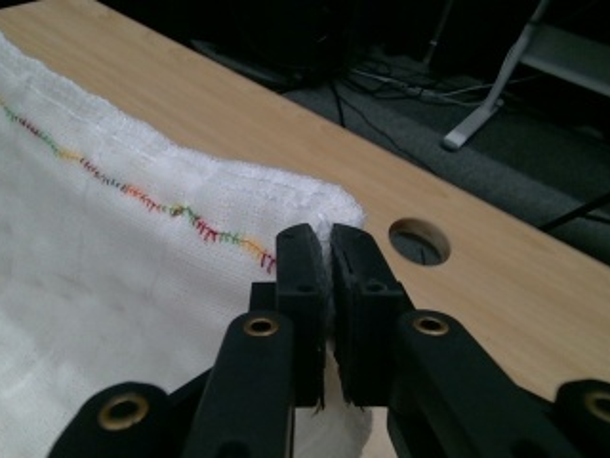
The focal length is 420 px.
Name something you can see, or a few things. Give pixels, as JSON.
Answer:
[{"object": "cloth", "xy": [56, 249]}]

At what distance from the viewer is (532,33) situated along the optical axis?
59.97 inches

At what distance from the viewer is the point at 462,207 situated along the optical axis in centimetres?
36.3

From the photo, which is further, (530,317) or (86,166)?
(530,317)

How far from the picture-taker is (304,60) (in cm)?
158.5

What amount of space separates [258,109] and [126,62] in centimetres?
15.9

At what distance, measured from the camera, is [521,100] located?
6.122 feet

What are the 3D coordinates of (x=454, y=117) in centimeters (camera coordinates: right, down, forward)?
(63.0, -47.1, 177.3)

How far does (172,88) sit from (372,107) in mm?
1418

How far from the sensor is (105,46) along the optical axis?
0.45 m

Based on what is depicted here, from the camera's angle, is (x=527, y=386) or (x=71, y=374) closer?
(x=71, y=374)

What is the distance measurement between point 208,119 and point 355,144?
14.3cm

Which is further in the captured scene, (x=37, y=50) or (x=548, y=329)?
(x=37, y=50)

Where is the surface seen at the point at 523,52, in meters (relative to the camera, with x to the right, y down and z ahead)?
(0.807, -0.654, 1.561)

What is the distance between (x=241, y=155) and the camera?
1.192 feet

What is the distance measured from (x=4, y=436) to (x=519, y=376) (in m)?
0.28

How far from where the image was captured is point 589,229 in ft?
4.50

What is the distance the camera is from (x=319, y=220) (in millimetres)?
108
